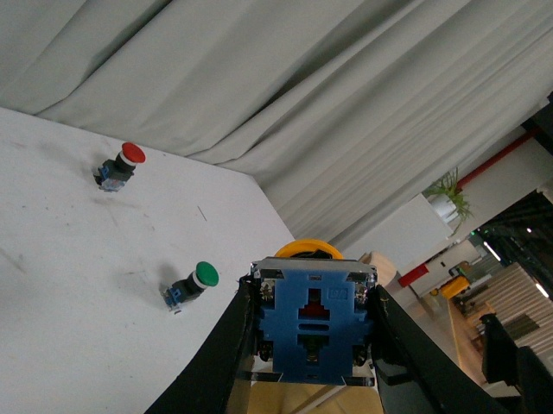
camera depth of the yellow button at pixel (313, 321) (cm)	8.9
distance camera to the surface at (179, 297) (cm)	46.0
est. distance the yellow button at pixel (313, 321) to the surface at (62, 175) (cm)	49.4
